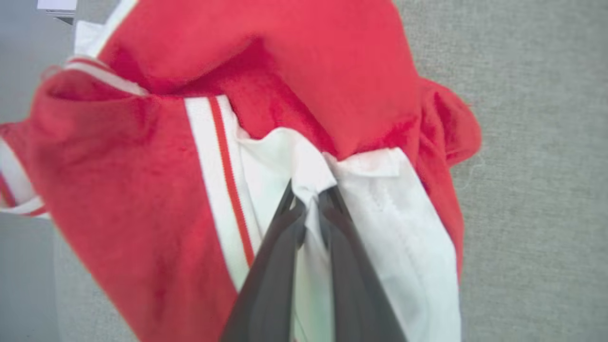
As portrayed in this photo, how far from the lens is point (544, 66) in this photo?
10.8 centimetres

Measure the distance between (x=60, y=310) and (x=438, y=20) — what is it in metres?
0.33

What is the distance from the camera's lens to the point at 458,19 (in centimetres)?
11.4

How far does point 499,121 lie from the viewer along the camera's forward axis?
11.1 centimetres

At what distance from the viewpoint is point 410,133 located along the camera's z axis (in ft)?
0.33

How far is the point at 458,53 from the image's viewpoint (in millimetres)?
114

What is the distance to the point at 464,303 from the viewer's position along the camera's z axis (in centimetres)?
11.5

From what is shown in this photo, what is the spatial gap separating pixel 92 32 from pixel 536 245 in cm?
27.6

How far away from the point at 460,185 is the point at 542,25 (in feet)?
0.30

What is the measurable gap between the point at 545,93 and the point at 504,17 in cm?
4.3

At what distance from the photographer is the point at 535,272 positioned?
0.11 meters

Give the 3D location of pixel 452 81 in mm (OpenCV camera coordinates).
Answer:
(75, -41, 114)

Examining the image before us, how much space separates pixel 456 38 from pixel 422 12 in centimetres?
2.2

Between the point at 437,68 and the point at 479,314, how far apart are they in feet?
0.42

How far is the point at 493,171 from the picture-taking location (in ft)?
0.37

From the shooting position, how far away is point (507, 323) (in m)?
0.11

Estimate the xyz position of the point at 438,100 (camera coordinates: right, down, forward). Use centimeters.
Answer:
(6.2, -2.9, 10.4)

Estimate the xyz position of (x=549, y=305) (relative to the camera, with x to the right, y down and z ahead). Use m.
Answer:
(0.126, 0.073, 0.109)
